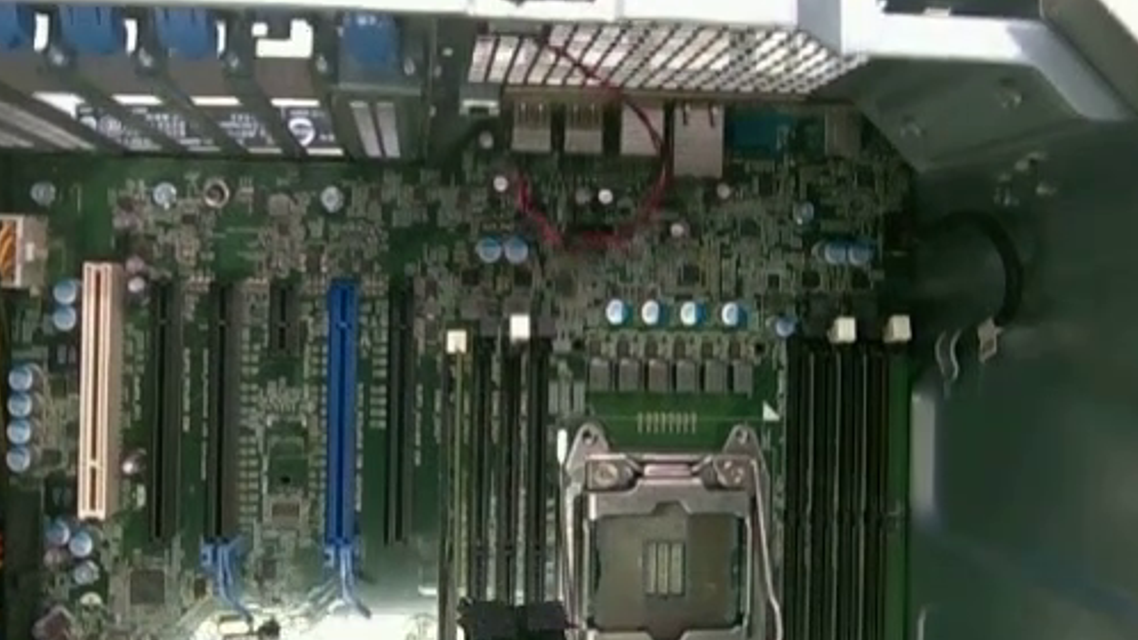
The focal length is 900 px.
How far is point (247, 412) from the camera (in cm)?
31.7
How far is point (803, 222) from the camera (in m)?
0.329
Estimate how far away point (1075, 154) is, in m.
0.233
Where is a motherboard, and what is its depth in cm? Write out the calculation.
Pixel: (332, 405)
Opposite edges: (13, 483), (889, 438)
Apparent span = √((889 - 13)² + (483 - 438)²) = 877 px
Actual span ≈ 31.4 cm
Depth = focal length · actual span / apparent span = 900 · 31.4 / 877 = 32.2 cm
